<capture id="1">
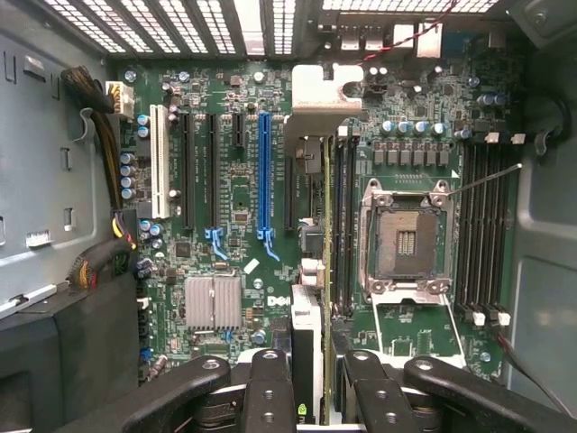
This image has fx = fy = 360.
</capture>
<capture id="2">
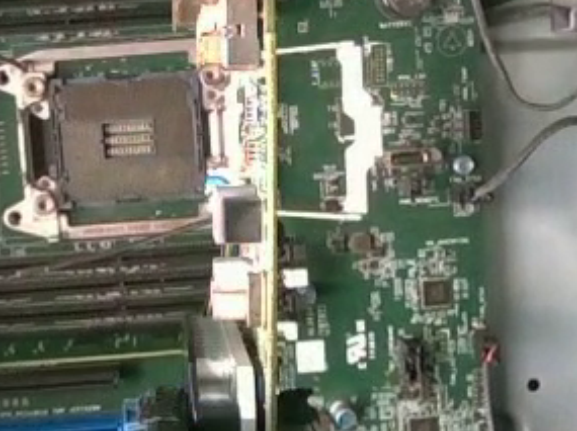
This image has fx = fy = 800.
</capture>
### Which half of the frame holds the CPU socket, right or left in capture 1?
Right

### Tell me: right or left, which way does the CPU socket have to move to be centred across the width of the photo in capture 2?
Right

